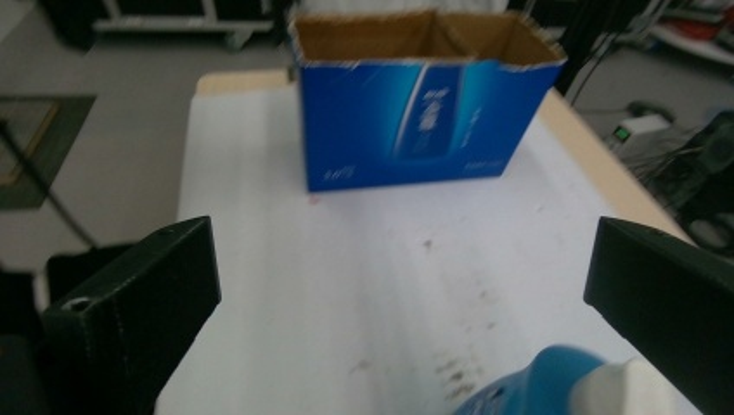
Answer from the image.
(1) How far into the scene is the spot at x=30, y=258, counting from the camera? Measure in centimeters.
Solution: roughly 108.8 cm
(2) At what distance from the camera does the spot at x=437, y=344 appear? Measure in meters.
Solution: roughly 0.335 m
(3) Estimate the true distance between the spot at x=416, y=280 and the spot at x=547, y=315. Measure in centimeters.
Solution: roughly 13.0 cm
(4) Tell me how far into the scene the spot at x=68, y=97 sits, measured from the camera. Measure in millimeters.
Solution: roughly 1577 mm
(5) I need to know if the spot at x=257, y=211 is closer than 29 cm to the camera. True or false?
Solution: false
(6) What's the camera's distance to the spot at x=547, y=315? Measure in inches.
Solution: roughly 14.2 in
